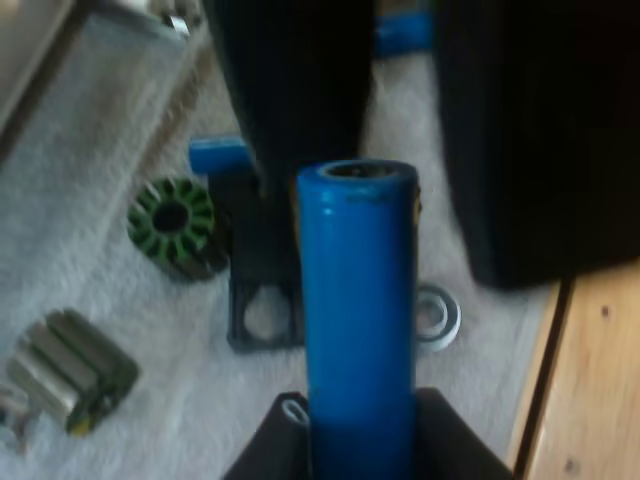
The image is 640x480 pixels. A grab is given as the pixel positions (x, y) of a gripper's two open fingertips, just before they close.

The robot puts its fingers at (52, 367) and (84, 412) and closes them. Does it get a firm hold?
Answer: No

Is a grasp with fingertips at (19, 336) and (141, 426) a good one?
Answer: Yes

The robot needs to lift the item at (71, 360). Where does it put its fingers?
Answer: [[1, 418], [163, 314]]

